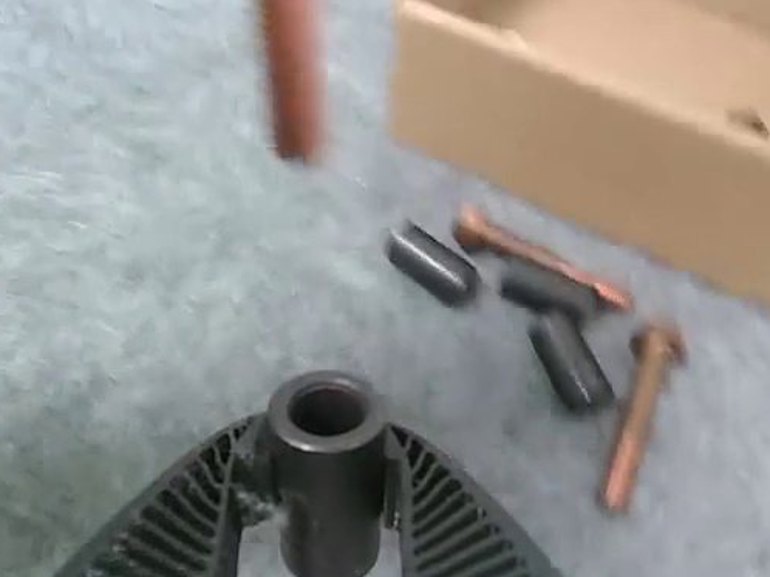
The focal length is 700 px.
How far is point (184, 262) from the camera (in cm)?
28.2
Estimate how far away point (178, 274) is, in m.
0.28
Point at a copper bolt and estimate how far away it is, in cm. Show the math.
Location: (656, 344)
Endpoints: (625, 510), (663, 321)
Size in the image = √((663 - 625)² + (510 - 321)²) = 193 px
Actual size ≈ 7.2 cm
Distance = focal length · actual size / size in the image = 700 · 7.2 / 193 = 26.1 cm
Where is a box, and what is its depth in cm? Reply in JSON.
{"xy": [695, 40], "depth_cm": 37.3}
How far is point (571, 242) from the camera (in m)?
0.30
